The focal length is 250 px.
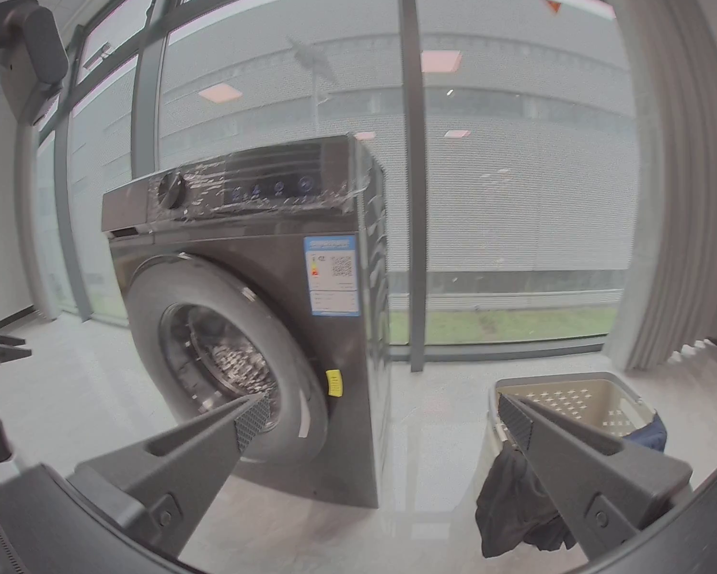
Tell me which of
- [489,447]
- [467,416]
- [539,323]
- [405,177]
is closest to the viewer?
[489,447]

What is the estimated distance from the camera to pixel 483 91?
0.779 m

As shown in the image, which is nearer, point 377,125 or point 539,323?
point 377,125

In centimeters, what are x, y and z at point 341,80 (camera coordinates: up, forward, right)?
(86.6, 85.6, -8.7)

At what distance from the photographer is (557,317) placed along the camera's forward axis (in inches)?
41.57

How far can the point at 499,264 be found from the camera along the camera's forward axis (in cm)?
103.2

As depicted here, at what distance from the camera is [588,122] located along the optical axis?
2.315 ft

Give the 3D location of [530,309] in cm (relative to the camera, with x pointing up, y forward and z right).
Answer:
(-12.3, 107.2, 85.0)

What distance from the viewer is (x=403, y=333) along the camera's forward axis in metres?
1.185

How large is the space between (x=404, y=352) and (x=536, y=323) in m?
0.701

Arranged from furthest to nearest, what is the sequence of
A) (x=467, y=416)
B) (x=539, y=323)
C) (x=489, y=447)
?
(x=539, y=323) > (x=467, y=416) > (x=489, y=447)

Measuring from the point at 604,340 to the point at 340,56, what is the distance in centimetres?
195.1

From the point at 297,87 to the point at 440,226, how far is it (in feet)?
2.923

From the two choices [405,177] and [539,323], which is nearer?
[405,177]

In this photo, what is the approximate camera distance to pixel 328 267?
1.052ft

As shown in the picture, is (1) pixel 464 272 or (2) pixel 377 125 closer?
(2) pixel 377 125

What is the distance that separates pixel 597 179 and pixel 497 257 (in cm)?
64.4

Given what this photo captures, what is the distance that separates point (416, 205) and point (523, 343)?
0.906 m

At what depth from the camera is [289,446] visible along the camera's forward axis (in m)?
0.422

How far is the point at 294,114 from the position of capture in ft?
3.090

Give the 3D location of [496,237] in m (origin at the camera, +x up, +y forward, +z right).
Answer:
(0.215, 0.994, 0.611)

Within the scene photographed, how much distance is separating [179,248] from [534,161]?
124.8 centimetres

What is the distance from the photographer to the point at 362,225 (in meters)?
0.307
